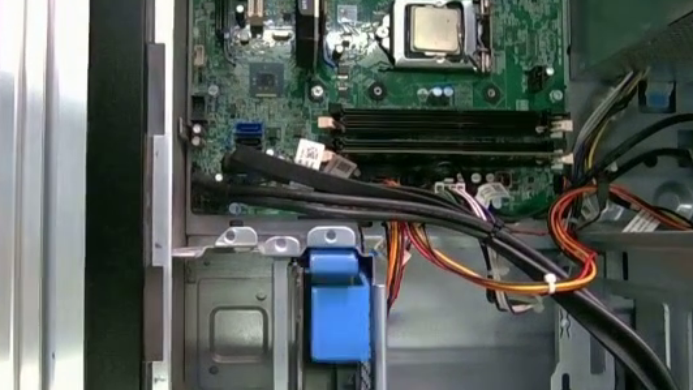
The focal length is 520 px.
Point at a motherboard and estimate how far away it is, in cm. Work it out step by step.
Location: (377, 39)
Endpoints: (190, 58), (564, 58)
Apparent size = 564 − 190 = 374 px
Real size ≈ 24.7 cm
Distance = focal length × real size / apparent size = 520 × 24.7 / 374 = 34.3 cm
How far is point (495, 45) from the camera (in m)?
0.34
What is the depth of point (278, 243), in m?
0.19
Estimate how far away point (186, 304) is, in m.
0.34
